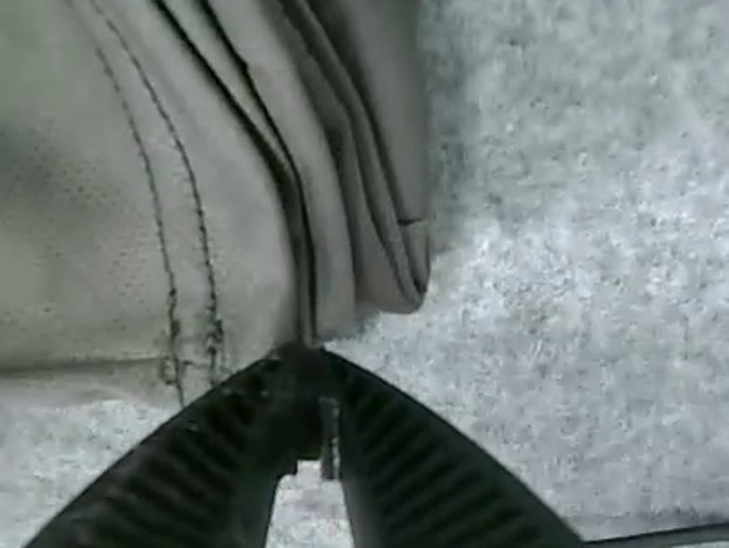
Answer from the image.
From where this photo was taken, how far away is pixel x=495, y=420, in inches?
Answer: 6.2 inches
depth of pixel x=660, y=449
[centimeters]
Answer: 15.8 centimeters
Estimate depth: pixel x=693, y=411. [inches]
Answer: 6.0 inches
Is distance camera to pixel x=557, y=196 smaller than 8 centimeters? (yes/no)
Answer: No
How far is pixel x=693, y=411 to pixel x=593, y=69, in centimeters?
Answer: 7.0 centimeters
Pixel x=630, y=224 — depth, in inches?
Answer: 5.2 inches
